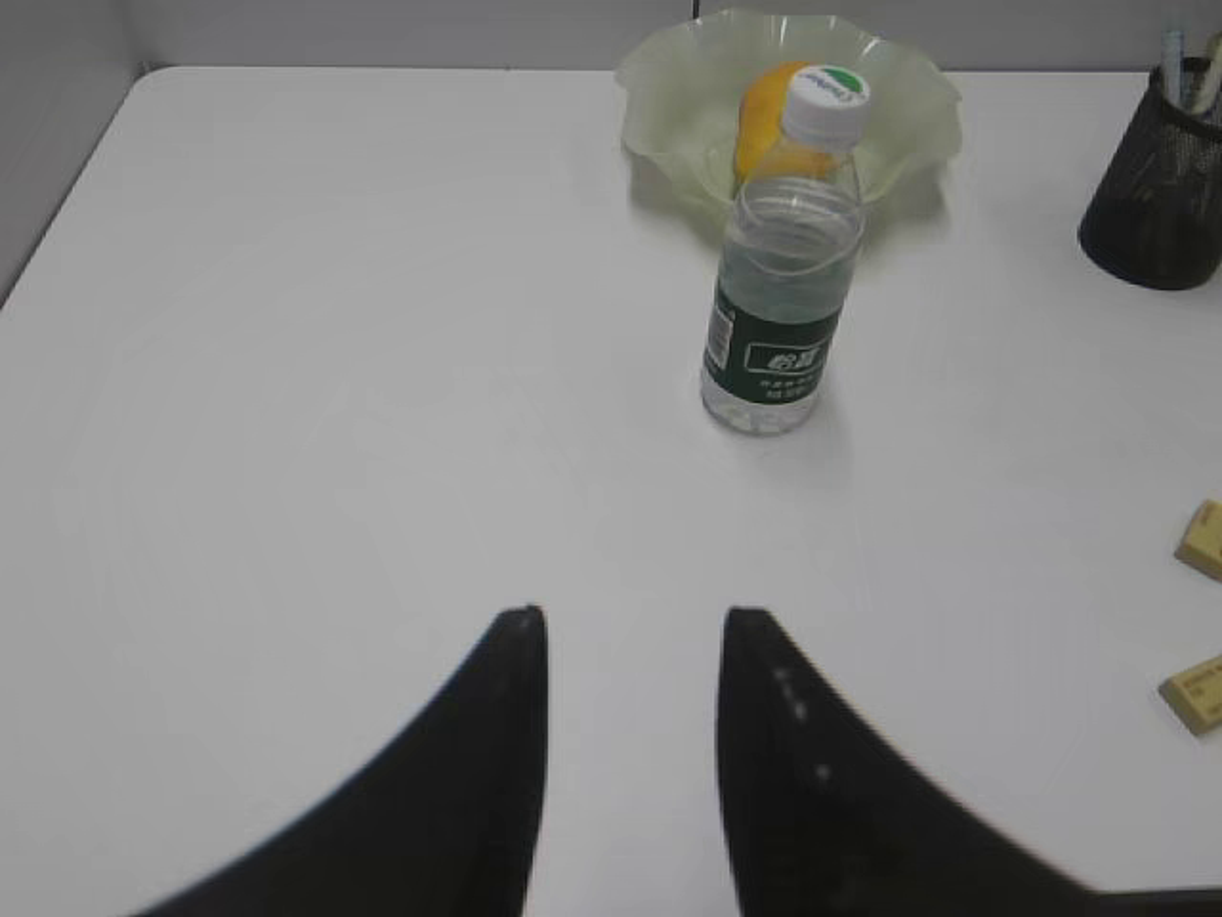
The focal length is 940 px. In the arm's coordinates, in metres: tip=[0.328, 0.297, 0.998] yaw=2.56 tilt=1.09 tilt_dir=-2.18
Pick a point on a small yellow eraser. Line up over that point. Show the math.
Small yellow eraser: at (1198, 549)
Where the gripper would land: below the image
Gap right in the image ~ 0.259 m
Gap up in the image ~ 0.176 m
Image right, in the arm's axes = (cos(yaw), sin(yaw)) = (cos(2.56), sin(2.56)) = (-0.836, 0.549)
Image up, in the arm's axes = (-sin(yaw), cos(yaw)) = (-0.549, -0.836)
Move = gap right * image right + gap up * image up = 0.259 * (-0.836, 0.549) + 0.176 * (-0.549, -0.836) = (-0.313, -0.005) m
Goal = tip + move = (0.328, 0.297) + (-0.313, -0.005) = (0.015, 0.292) m
Length of the move = sqrt((-0.313)**2 + (-0.005)**2) = 0.313 m
Lined up already (within 0.02 m)? 0.313 >= 0.02, so no
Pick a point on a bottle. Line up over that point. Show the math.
Bottle: at (795, 228)
Where the gripper would land: below the image
Gap right in the image ~ 0.075 m
Gap up in the image ~ 0.252 m
Image right, in the arm's axes = (cos(yaw), sin(yaw)) = (cos(2.56), sin(2.56)) = (-0.836, 0.549)
Image up, in the arm's axes = (-sin(yaw), cos(yaw)) = (-0.549, -0.836)
Move = gap right * image right + gap up * image up = 0.075 * (-0.836, 0.549) + 0.252 * (-0.549, -0.836) = (-0.201, -0.169) m
Goal = tip + move = (0.328, 0.297) + (-0.201, -0.169) = (0.127, 0.128) m
Length of the move = sqrt((-0.201)**2 + (-0.169)**2) = 0.263 m
Lined up already (within 0.02 m)? 0.263 >= 0.02, so no
